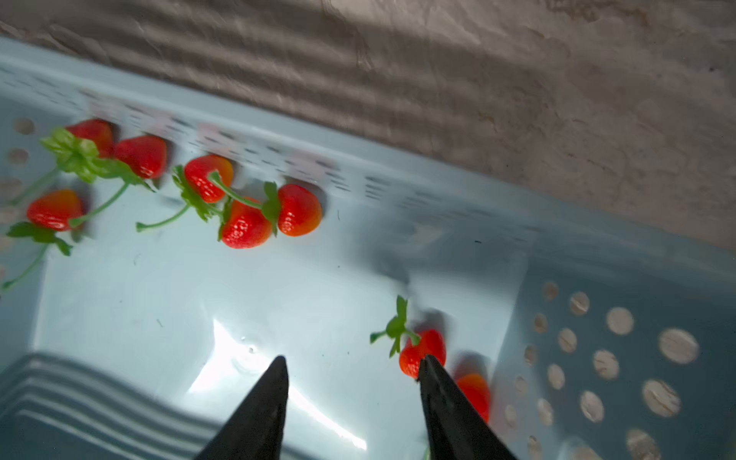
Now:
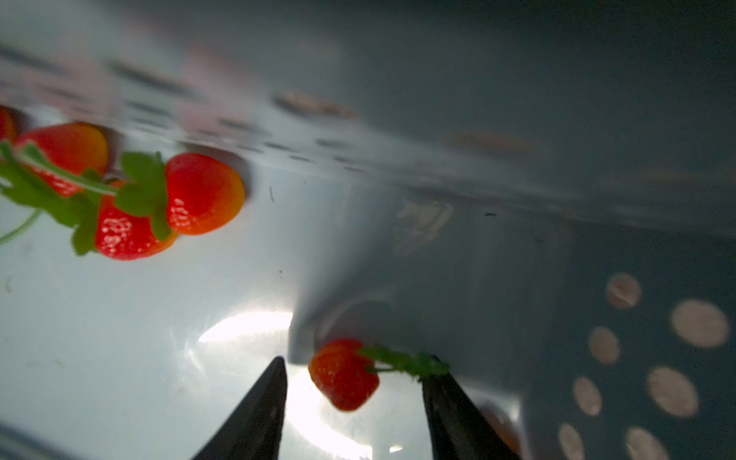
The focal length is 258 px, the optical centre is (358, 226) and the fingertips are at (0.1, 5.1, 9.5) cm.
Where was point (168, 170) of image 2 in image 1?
[282, 194]
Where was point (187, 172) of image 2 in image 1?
[293, 196]
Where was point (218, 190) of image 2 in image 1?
[310, 209]
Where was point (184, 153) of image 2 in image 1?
[288, 183]
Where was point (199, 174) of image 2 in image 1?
[299, 198]
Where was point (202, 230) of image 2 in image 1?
[298, 233]
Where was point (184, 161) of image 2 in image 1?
[291, 189]
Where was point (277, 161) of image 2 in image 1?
[343, 194]
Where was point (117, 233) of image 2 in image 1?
[242, 229]
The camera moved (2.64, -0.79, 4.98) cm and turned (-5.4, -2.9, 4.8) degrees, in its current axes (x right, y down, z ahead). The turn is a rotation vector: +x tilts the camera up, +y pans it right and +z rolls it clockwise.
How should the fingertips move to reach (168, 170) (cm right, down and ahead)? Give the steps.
Same point in image 1: (282, 194)
Lens distortion: small
Corrected for the turn = (282, 194) rotated by (5.4, 2.9, -4.8) degrees = (292, 176)
Disparity in x = 292 - 168 = 124 px
Pixels from centre = 292 - 358 = -66 px
Depth = (focal length * move right - pixels from centre * move ahead) / disparity = (258 * 2.64 - (-66) * 4.98) / 124 = (681.12 - (-328.68)) / 124 = 1009.8 / 124 = 8.1 cm
Right of the camera ≈ -6.0 cm
Down from the camera ≈ -1.6 cm
From the fingertips = (right, down, depth) - fingertips = (-6.0, -1.6, 8.1) - (0.1, 5.1, 9.5) = (-6.1, -6.7, -1.4) cm
Is that point where the fingertips would close? no
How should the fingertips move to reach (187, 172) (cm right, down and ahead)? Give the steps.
Same point in image 1: (293, 196)
Lens distortion: small
Corrected for the turn = (293, 196) rotated by (5.4, 2.9, -4.8) degrees = (303, 177)
Disparity in x = 303 - 187 = 116 px
Pixels from centre = 303 - 358 = -55 px
Depth = (focal length * move right - pixels from centre * move ahead) / disparity = (258 * 2.64 - (-55) * 4.98) / 116 = (681.12 - (-273.9)) / 116 = 955.02 / 116 = 8.2 cm
Right of the camera = (x - centre x) * depth / focal length = (187 - 358) * 8.2 / 258 = -5.4 cm
Down from the camera = (y - centre y) * depth / focal length = (172 - 226) * 8.2 / 258 = -1.7 cm
From the fingertips = (right, down, depth) - fingertips = (-5.4, -1.7, 8.2) - (0.1, 5.1, 9.5) = (-5.5, -6.8, -1.3) cm
Is that point where the fingertips would close? no
